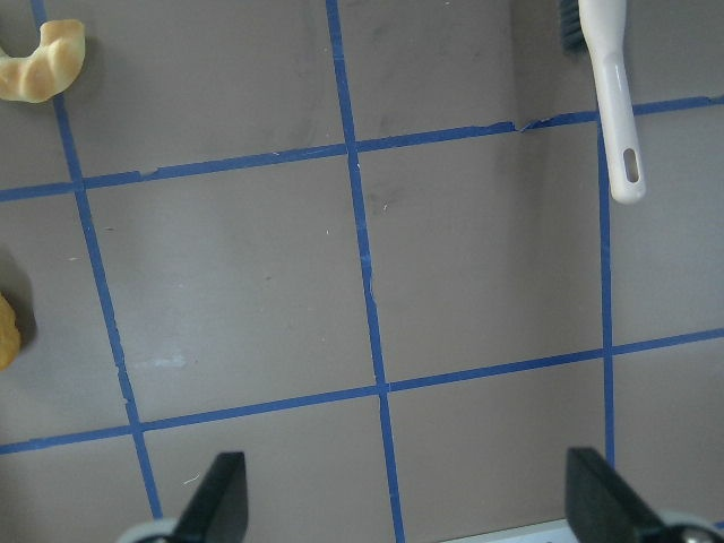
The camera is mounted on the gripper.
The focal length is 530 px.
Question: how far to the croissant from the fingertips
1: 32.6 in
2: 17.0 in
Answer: 2

